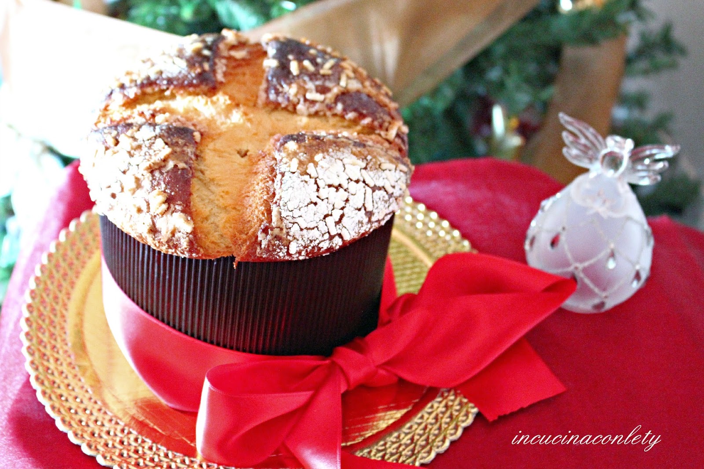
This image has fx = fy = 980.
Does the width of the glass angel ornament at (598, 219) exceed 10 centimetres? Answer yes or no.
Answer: no
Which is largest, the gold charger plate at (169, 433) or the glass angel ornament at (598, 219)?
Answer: gold charger plate
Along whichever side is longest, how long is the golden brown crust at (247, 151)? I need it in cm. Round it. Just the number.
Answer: 19
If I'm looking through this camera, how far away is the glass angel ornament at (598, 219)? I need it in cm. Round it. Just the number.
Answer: 67
